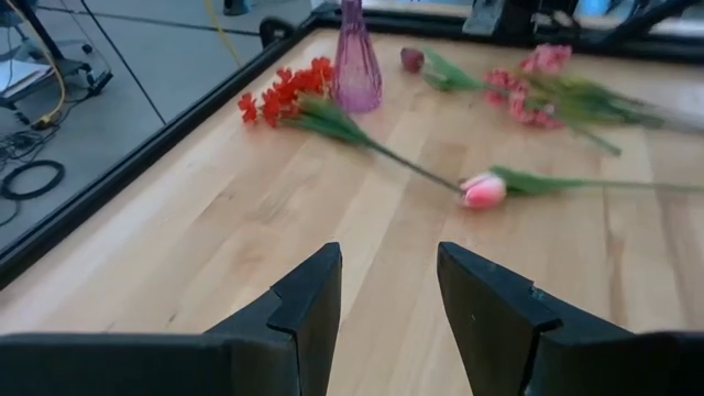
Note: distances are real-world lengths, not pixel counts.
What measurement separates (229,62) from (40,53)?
1.32 meters

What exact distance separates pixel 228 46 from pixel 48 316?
9.321ft

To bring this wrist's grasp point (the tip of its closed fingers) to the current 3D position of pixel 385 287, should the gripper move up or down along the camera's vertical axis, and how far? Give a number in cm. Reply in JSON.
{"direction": "down", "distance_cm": 5.3}

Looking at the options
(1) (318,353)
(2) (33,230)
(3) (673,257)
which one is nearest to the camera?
(1) (318,353)

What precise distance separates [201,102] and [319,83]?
0.17 m

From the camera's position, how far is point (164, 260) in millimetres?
335

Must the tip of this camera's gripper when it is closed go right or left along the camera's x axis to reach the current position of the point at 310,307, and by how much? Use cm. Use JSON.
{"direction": "left", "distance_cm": 1.8}

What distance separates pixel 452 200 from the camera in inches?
14.33

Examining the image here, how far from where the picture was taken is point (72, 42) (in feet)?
9.44

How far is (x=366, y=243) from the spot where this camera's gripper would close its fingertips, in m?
0.23

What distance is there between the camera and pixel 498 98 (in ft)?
1.58

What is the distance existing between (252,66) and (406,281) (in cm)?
44.4

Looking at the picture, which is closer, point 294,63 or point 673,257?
point 673,257

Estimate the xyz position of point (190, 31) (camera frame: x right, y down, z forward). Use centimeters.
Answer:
(-145.8, -151.6, 314.2)

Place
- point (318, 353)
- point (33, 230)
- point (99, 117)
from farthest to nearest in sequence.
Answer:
point (99, 117) → point (33, 230) → point (318, 353)

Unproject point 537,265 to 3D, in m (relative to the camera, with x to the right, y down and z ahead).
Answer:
(0.157, 0.055, 0.305)

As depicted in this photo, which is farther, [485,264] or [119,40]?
[119,40]

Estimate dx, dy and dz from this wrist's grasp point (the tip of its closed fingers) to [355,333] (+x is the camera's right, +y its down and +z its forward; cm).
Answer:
(-0.9, 8.3, 16.5)

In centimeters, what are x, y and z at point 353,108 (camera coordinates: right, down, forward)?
(-0.2, -12.7, 48.5)

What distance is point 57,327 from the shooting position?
293 mm

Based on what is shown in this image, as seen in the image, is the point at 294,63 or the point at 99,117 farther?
the point at 99,117

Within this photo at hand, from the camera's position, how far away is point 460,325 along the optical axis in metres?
0.09

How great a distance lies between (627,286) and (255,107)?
0.47 meters

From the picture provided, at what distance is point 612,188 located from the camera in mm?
363

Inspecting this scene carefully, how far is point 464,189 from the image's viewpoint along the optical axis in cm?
33.8

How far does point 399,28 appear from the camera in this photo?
65.1 centimetres

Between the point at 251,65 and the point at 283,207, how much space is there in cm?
32.0
